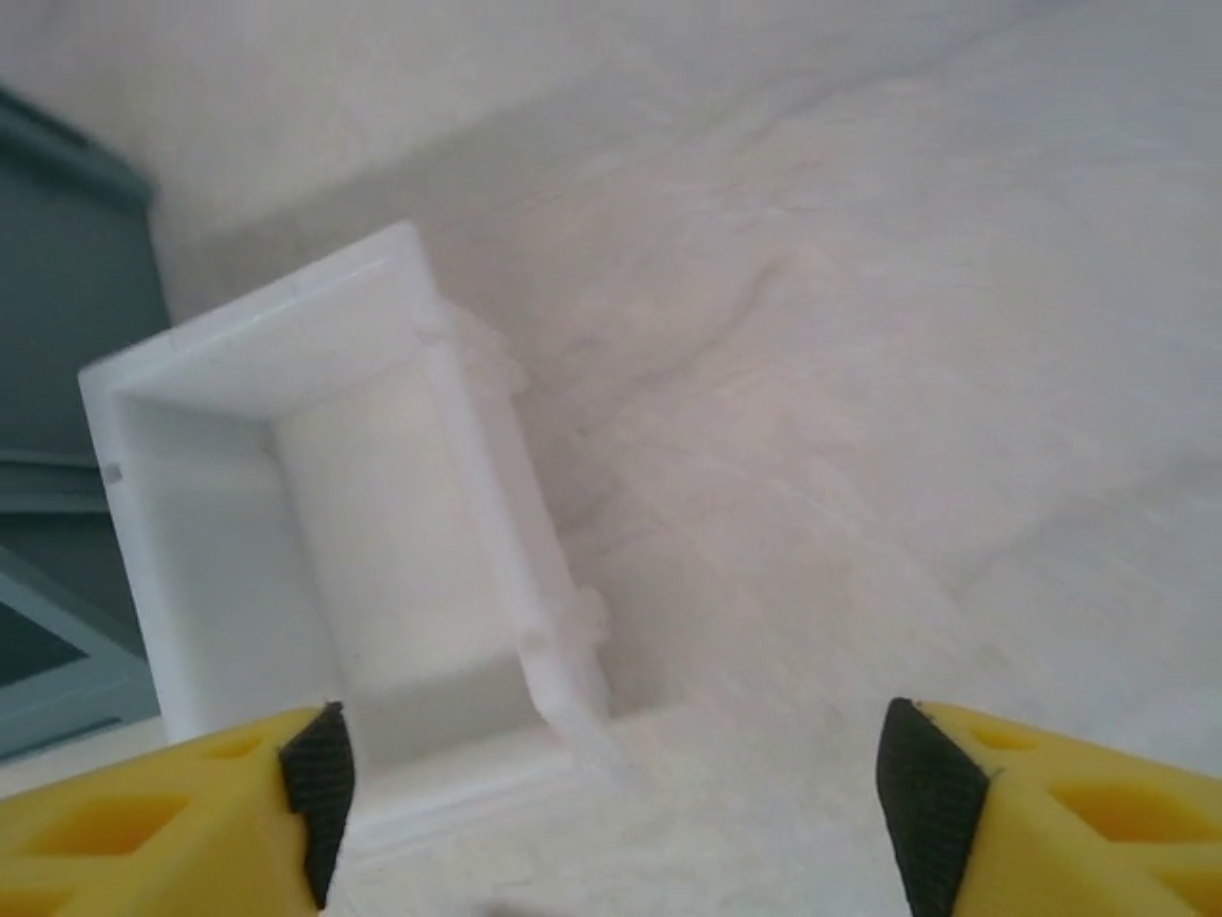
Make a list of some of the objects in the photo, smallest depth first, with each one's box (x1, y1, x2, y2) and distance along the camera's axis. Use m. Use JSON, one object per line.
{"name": "dark teal plastic crate", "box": [0, 90, 168, 760], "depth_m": 0.266}
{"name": "white plastic bin", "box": [82, 225, 617, 854], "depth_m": 0.298}

